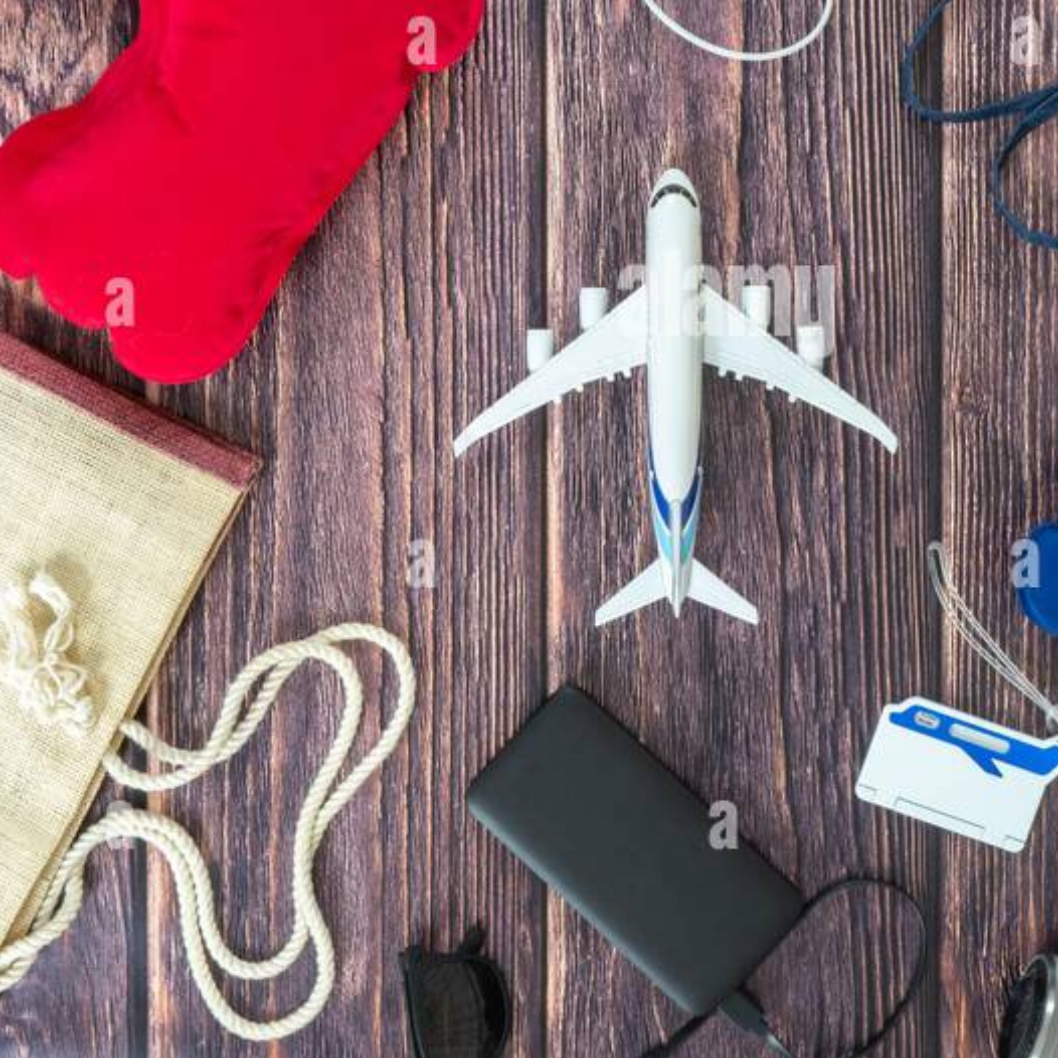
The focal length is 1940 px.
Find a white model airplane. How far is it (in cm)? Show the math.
Pixel: (672, 391)
Edges: (672, 167), (672, 608)
Apparent size = 608 - 167 = 441 px
Actual size ≈ 19.3 cm
Depth = focal length · actual size / apparent size = 1940 · 19.3 / 441 = 84.9 cm
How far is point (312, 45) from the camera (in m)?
0.842
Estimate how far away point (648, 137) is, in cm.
90.2
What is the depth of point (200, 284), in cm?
85.0
